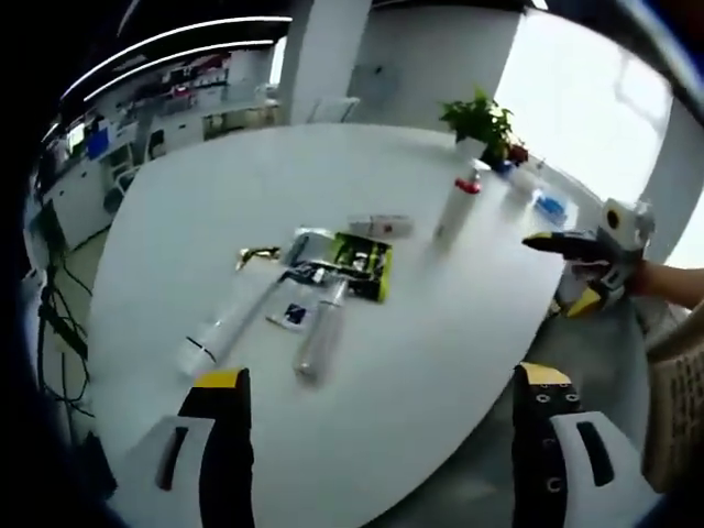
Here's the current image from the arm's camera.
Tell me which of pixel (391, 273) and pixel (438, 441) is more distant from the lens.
Pixel (391, 273)
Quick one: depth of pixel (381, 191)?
20.7 inches
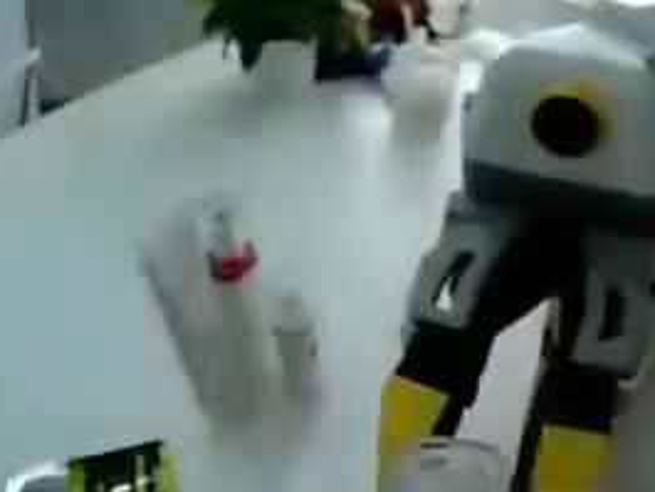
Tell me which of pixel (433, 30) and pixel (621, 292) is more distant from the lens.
Pixel (433, 30)
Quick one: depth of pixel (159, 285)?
12.5 inches
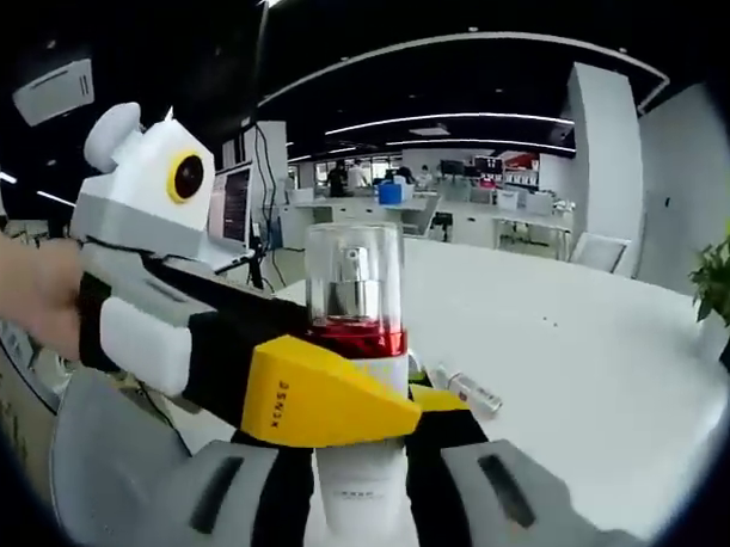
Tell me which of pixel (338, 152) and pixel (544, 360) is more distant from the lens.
Pixel (338, 152)
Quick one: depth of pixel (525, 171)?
199.3 inches
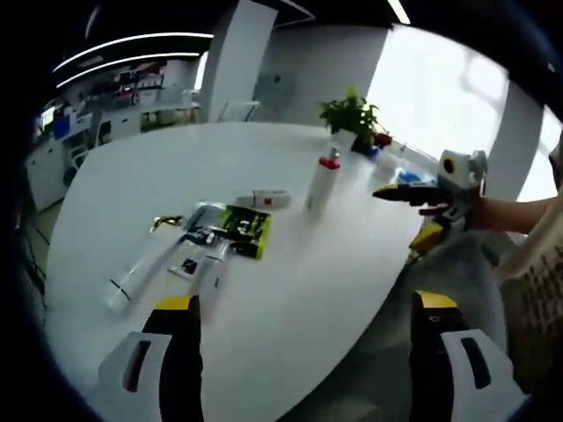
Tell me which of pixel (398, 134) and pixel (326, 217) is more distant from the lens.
Pixel (398, 134)
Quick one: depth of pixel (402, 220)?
20.8 inches
